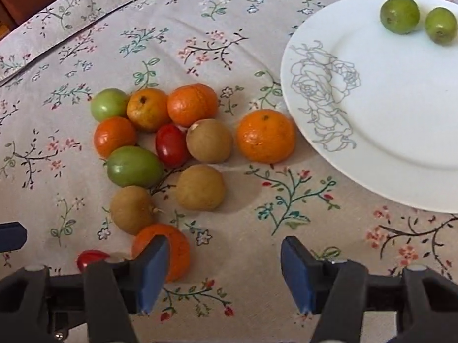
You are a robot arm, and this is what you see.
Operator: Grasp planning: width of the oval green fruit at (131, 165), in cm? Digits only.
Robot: 2.5
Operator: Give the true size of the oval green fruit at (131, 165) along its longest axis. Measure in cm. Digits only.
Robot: 3.7
